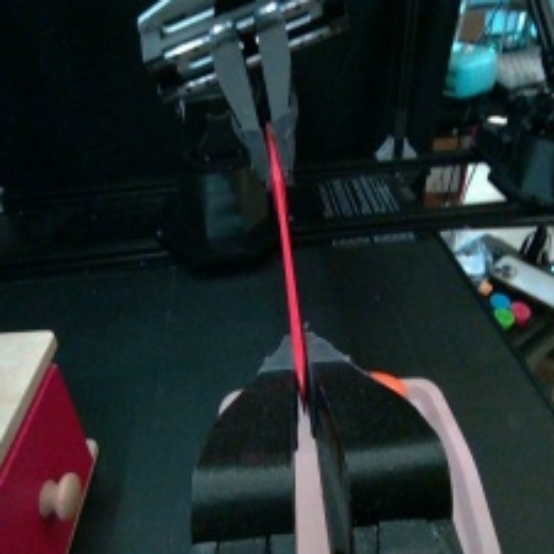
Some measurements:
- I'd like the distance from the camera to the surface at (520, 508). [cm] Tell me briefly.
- Looking through the camera, the surface at (520, 508) is about 30.7 centimeters away.
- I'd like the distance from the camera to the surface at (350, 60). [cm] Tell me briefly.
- Looking through the camera, the surface at (350, 60) is about 71.4 centimeters away.
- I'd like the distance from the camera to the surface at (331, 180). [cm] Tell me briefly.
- Looking through the camera, the surface at (331, 180) is about 74.0 centimeters away.
